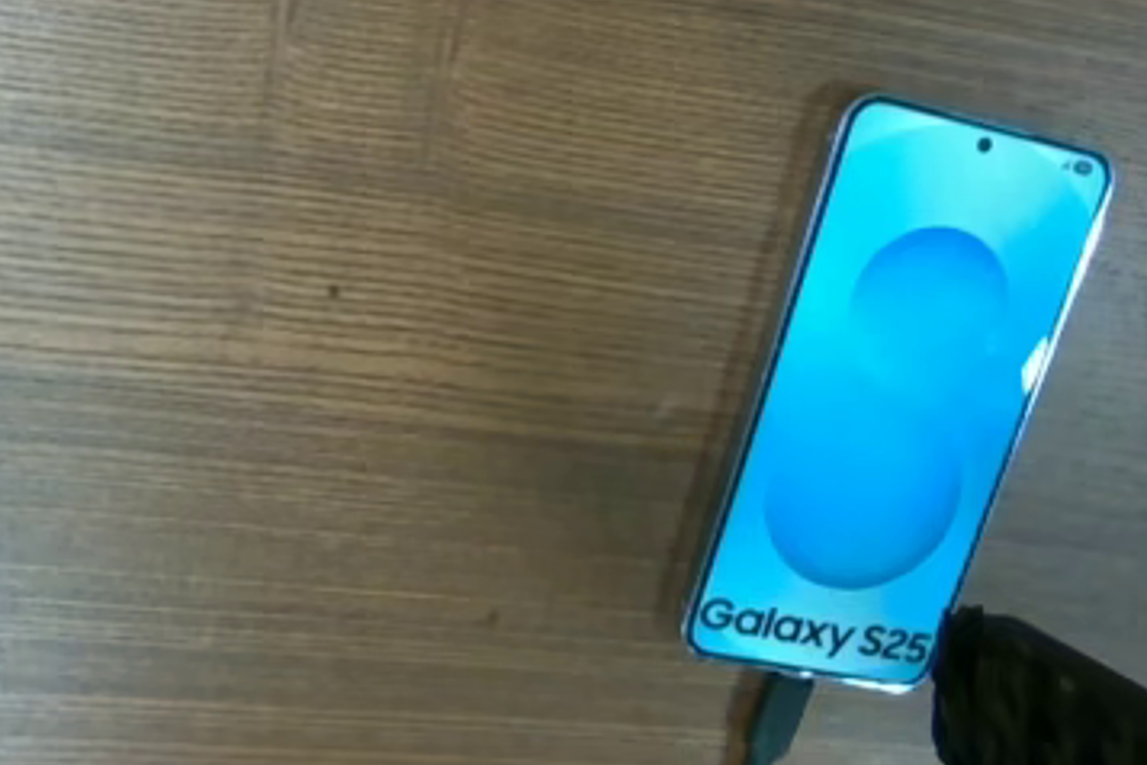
- Check the length of the phone at <959, 216>. Use a full sentence.
- The maximum extent of the phone at <959, 216> is roughly 0.144 metres.
- Tell me the distance from the camera to the phone at <959, 216>. Use a full sentence.
- From the viewpoint of this photo, the phone at <959, 216> is 0.244 metres away.
